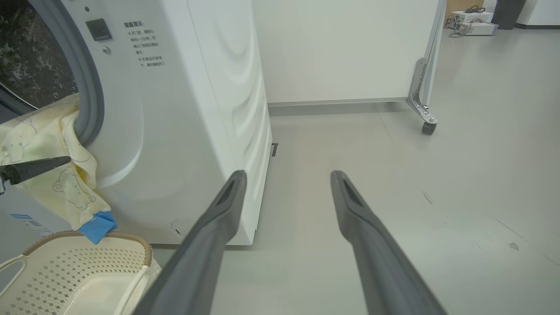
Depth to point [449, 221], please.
Approximately 20.0 in

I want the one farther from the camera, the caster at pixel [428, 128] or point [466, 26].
Point [466, 26]

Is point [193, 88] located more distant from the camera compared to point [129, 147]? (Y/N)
N

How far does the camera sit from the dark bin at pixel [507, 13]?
Approximately 107.7 in

